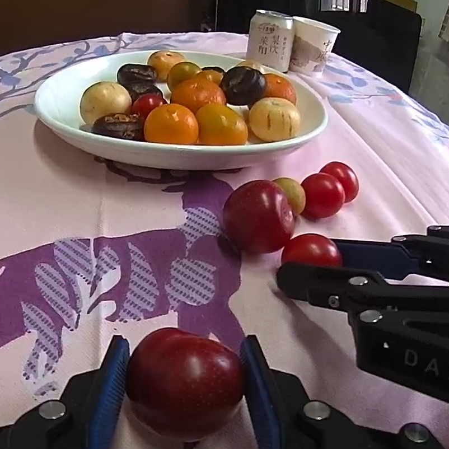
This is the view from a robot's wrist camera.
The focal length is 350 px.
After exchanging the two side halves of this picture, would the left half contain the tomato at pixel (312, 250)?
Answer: yes
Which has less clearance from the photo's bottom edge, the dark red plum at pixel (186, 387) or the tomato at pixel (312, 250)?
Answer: the dark red plum
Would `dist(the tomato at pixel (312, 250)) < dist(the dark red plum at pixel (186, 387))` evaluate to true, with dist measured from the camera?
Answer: no
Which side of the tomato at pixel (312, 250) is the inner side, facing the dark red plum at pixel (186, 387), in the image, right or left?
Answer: left
